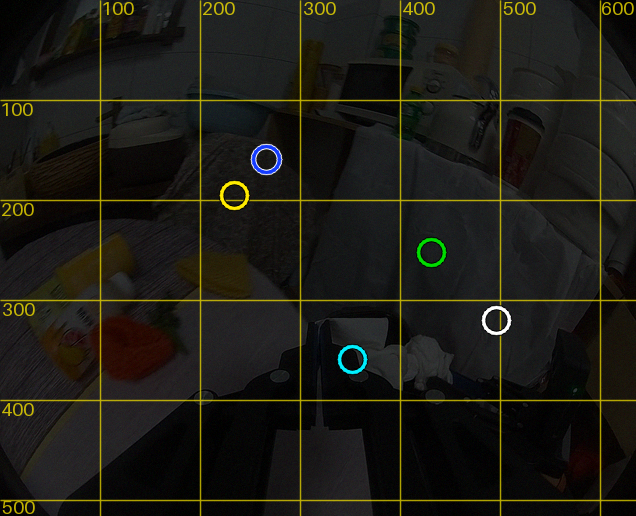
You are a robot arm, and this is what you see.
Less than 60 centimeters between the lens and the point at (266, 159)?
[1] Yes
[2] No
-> [2]
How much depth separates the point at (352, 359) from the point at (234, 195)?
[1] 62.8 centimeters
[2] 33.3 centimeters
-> [1]
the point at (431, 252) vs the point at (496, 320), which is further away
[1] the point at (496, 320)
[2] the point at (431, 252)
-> [2]
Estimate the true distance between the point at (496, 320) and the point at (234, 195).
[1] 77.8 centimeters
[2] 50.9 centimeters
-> [1]
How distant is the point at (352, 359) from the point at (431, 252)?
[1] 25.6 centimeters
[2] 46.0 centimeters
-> [2]
